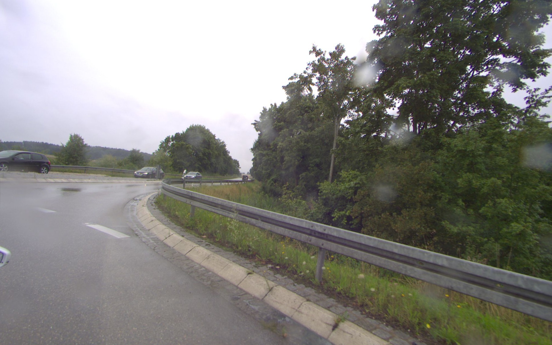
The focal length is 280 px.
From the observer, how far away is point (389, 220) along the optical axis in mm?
8039

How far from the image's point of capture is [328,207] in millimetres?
10932

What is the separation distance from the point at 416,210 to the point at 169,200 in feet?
25.4

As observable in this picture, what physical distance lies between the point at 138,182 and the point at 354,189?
1919 cm

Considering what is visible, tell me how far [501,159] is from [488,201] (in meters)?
1.31

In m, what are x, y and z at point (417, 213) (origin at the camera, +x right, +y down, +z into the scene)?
(3.64, 0.84, 7.37)

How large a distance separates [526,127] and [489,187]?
1706mm

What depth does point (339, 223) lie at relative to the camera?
10.9m

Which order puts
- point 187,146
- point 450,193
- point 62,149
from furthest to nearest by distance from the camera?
1. point 187,146
2. point 62,149
3. point 450,193

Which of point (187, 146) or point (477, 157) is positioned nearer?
point (477, 157)

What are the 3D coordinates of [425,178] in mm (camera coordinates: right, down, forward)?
(3824, -42, 7293)

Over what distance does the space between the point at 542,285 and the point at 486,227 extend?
82.1 inches

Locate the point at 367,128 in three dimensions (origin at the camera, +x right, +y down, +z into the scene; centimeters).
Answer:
(403, -225, 1271)

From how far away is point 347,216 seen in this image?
978cm

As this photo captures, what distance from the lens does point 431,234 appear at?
331 inches

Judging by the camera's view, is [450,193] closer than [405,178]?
Yes

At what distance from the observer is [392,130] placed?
13.7 meters

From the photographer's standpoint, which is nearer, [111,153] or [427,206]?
[427,206]

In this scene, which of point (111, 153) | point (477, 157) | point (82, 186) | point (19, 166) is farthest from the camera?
point (111, 153)

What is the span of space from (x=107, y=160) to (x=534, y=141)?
4807cm

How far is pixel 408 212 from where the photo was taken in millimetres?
7352

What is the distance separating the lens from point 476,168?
7.53m

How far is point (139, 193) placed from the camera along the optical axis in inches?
570
